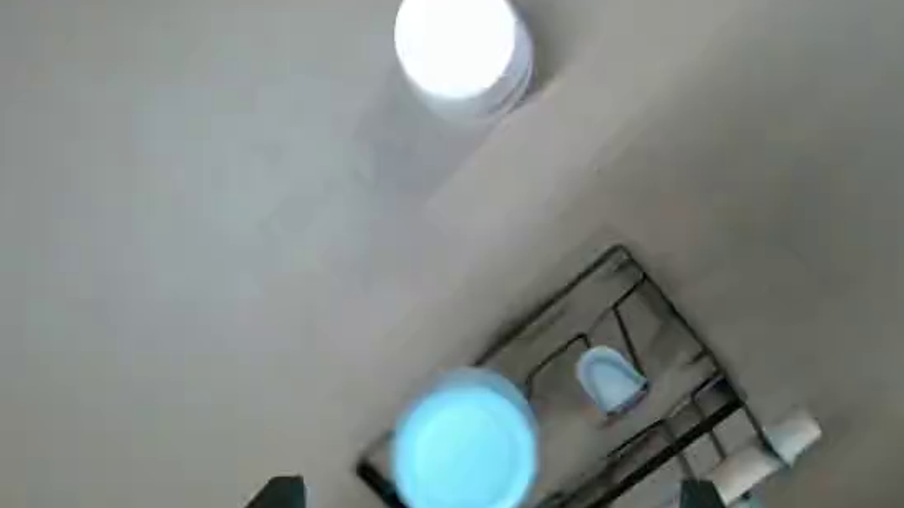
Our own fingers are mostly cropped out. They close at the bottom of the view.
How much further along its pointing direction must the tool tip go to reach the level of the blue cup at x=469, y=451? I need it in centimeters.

The blue cup at x=469, y=451: 8.8 cm.

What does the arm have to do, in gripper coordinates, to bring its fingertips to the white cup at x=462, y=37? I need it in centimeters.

The gripper should go 2.6 cm left, 14.4 cm up and 15.7 cm forward.

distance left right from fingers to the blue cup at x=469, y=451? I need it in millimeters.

Around 17 mm left.

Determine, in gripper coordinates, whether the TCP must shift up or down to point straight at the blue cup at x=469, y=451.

For pointing at the blue cup at x=469, y=451, the required vertical shift in the tool frame is down.

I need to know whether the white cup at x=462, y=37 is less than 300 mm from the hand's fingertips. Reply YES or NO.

YES

